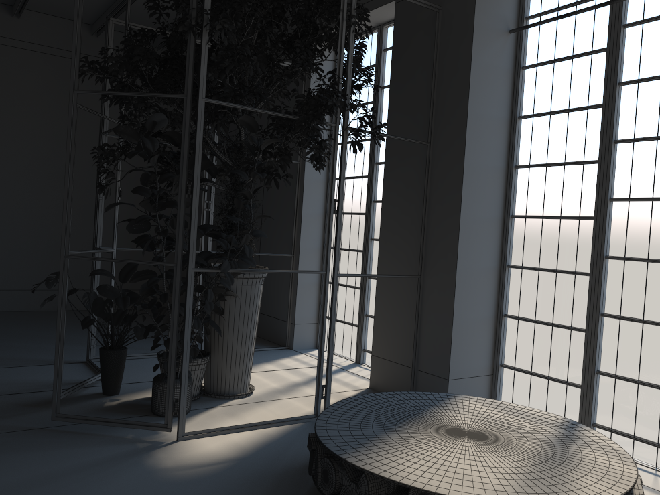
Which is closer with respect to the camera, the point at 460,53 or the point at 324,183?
the point at 460,53

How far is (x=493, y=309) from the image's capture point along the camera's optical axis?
507 cm

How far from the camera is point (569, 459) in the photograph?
301cm

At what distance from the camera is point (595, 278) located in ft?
14.4

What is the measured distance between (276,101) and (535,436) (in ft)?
18.4

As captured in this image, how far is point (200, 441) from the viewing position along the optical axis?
3.94 metres

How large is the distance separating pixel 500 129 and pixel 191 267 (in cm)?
281

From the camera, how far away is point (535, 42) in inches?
194

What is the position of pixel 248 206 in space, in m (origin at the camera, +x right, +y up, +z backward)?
(-0.56, 0.28, -4.06)

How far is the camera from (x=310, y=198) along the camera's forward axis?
7167 mm

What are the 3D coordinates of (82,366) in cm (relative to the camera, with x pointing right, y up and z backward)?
(-239, -114, -571)

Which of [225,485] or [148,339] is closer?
[225,485]

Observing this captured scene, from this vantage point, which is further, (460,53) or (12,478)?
(460,53)

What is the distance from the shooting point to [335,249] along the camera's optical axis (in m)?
4.56

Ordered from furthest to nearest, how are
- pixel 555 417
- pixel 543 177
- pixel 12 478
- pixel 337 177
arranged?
pixel 337 177, pixel 543 177, pixel 555 417, pixel 12 478

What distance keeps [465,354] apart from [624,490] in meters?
2.21

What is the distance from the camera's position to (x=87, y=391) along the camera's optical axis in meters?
4.89

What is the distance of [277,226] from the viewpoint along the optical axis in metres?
7.59

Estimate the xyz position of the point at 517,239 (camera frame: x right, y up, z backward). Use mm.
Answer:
(1574, 68, -4995)

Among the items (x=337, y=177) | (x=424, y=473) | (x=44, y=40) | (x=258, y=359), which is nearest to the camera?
(x=424, y=473)

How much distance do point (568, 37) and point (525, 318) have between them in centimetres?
226

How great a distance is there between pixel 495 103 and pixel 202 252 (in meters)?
2.73

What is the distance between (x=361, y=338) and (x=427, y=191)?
7.23 feet
